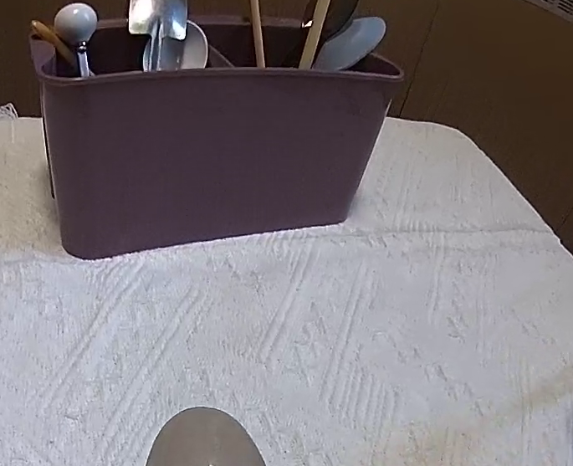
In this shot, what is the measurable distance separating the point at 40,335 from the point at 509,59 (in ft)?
2.508

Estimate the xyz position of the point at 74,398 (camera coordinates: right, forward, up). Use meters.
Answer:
(-0.089, 0.195, -0.068)

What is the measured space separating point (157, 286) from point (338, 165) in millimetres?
124

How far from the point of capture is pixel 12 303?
0.226 m

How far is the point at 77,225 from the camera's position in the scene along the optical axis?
24.6 centimetres

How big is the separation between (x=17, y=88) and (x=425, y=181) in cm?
75.8

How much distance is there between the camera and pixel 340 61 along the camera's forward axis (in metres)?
0.297

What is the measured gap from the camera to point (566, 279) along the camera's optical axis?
0.362 metres

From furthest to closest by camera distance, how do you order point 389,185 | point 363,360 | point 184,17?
point 389,185 → point 184,17 → point 363,360

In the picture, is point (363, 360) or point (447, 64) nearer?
point (363, 360)

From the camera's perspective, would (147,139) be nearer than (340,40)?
Yes

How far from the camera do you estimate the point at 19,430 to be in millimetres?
177

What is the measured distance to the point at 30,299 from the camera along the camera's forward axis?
0.230 meters

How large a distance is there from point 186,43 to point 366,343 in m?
0.191

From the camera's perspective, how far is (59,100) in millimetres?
201

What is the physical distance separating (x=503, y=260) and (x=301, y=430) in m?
0.216

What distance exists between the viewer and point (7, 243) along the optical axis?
0.845ft

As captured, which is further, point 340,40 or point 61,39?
point 340,40

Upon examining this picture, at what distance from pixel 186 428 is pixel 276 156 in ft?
0.589

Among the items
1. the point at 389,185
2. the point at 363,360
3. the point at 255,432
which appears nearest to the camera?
the point at 255,432

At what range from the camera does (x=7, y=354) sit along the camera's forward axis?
20.4cm

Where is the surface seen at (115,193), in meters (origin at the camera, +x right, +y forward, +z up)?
(-0.082, 0.242, 0.021)

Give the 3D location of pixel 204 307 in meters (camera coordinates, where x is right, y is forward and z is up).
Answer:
(-0.041, 0.252, -0.037)
